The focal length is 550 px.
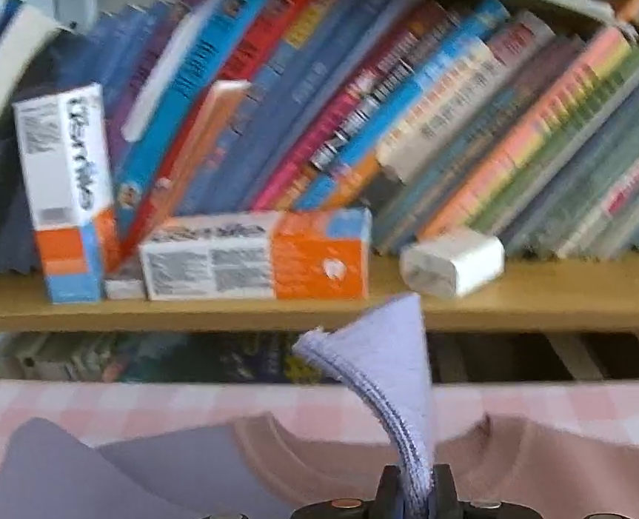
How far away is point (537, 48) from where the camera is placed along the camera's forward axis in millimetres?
324

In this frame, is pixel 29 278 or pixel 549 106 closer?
pixel 549 106

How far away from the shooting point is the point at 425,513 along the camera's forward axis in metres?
0.102

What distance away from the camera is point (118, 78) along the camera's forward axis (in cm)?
35.5

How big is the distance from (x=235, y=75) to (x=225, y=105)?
0.020 meters

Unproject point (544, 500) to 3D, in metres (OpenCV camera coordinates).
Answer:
(0.093, 0.101, 0.204)

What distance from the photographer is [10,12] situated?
28.6 centimetres

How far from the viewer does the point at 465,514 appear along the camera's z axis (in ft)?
0.309

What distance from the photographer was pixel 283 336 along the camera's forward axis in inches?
17.64

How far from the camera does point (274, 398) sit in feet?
1.006

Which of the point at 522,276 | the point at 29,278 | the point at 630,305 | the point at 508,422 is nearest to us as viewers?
the point at 508,422

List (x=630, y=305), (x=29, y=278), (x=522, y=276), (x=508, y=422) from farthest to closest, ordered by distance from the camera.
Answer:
(x=29, y=278)
(x=522, y=276)
(x=630, y=305)
(x=508, y=422)

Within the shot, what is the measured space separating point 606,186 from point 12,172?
417 mm

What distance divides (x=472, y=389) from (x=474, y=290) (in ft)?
0.203

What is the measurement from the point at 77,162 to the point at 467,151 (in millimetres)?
252

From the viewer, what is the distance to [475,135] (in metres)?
0.346

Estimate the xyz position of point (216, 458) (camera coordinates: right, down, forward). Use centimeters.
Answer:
(-5.1, 9.1, 24.7)

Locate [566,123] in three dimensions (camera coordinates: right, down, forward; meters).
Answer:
(0.155, -0.093, 0.327)

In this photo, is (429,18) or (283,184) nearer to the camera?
(429,18)

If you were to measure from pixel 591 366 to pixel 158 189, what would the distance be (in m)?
0.371

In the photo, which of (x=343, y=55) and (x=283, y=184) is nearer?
(x=343, y=55)

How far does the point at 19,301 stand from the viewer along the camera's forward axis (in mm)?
379

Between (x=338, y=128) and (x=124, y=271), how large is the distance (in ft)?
0.562
